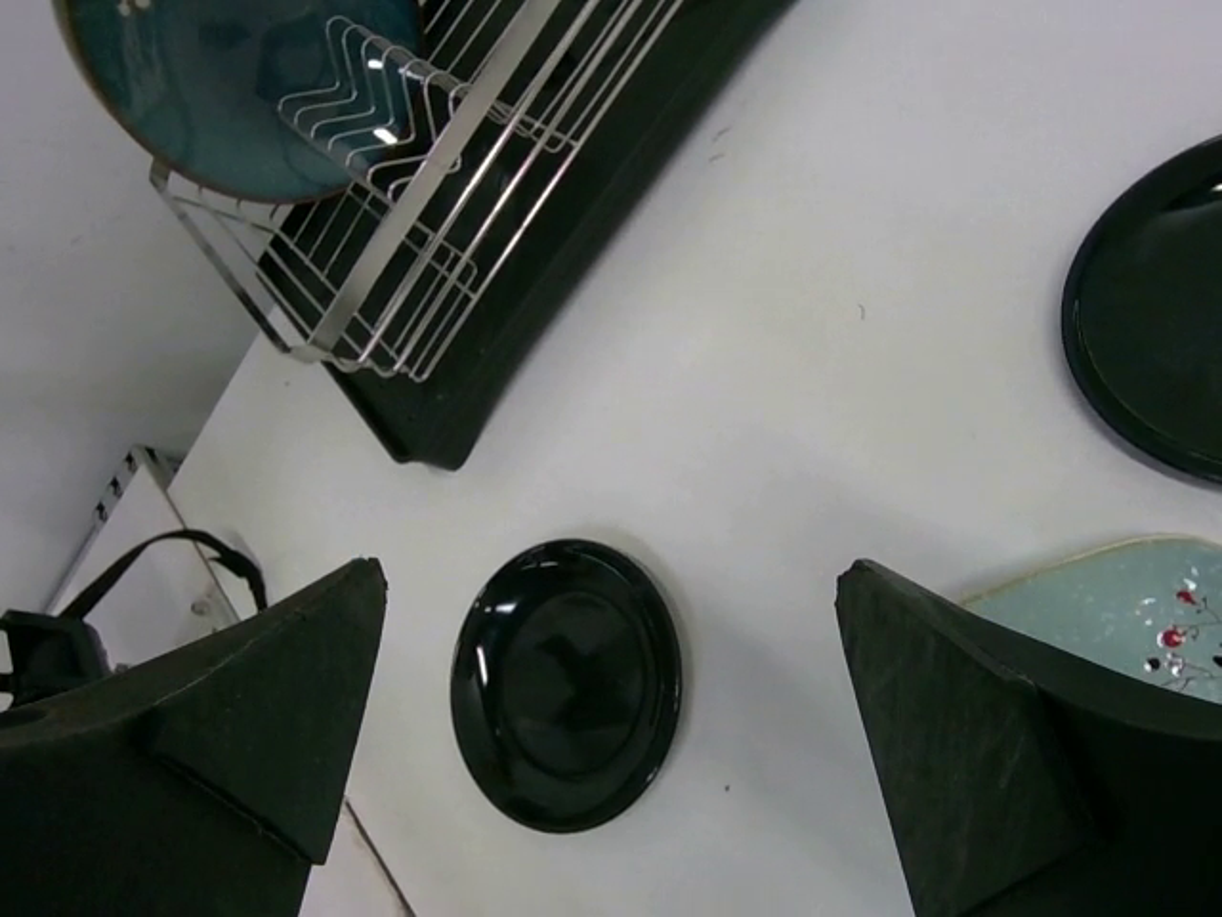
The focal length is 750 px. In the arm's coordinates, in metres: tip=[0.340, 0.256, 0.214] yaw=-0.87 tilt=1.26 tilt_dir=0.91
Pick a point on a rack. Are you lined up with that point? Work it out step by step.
Rack: at (455, 142)
Where the gripper would land if lowered straight down: (888, 662)
Gap right in the image ≈ -0.146 m
Gap up in the image ≈ 0.246 m
Image right, in the arm's axes = (cos(yaw), sin(yaw)) = (cos(-0.87), sin(-0.87)) = (0.645, -0.764)
Image up, in the arm's axes = (-sin(yaw), cos(yaw)) = (0.764, 0.645)
Move = gap right · image right + gap up · image up = -0.146 · (0.645, -0.764) + 0.246 · (0.764, 0.645) = (0.094, 0.270) m
Goal = tip + move = (0.340, 0.256) + (0.094, 0.270) = (0.434, 0.526) m
Length of the move = √(0.094² + 0.270²) = 0.286 m
Lined up (within 0.02 m)? 0.286 ≥ 0.02, so no
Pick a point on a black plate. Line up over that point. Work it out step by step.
Black plate: at (566, 679)
Where the gripper would land if lowered straight down: (888, 662)
Gap right in the image ≈ -0.169 m
Gap up in the image ≈ 0.000 m
Image right, in the arm's axes = (cos(yaw), sin(yaw)) = (cos(-0.87), sin(-0.87)) = (0.645, -0.764)
Image up, in the arm's axes = (-sin(yaw), cos(yaw)) = (0.764, 0.645)
Move = gap right · image right + gap up · image up = -0.169 · (0.645, -0.764) + 0.000 · (0.764, 0.645) = (-0.109, 0.129) m
Goal = tip + move = (0.340, 0.256) + (-0.109, 0.129) = (0.231, 0.385) m
Length of the move = √((-0.109)² + 0.129²) = 0.169 m
Lined up before moving (within 0.02 m)? 0.169 ≥ 0.02, so no
